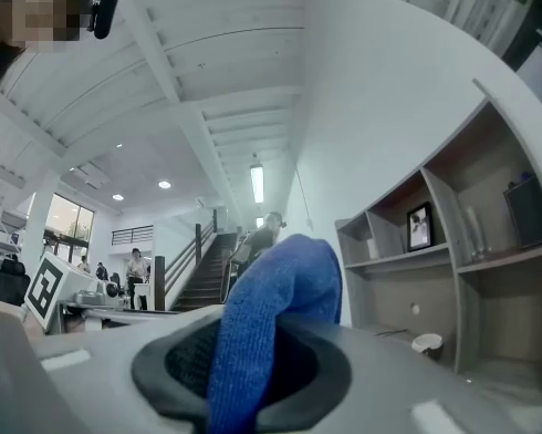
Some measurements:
Input: Could you check if the blue cloth near x=274, y=296 is closer to the camera than 0.19 m?
Output: yes
Input: Compute the norm of the vector from the blue cloth near x=274, y=296 to pixel x=293, y=173. I need it in m.
Output: 2.83 m
Input: Of pixel x=294, y=171 and pixel x=210, y=302, which one is farther from the camera?
Output: pixel x=210, y=302
Input: Would you say pixel x=318, y=150 lies more than 3 m from where the camera is?
Output: no
Input: which of pixel x=293, y=173 and pixel x=387, y=194 does the camera see from farther away
Output: pixel x=293, y=173
Input: Which of pixel x=217, y=272 and pixel x=117, y=249 is the camera farther from?
Output: pixel x=117, y=249
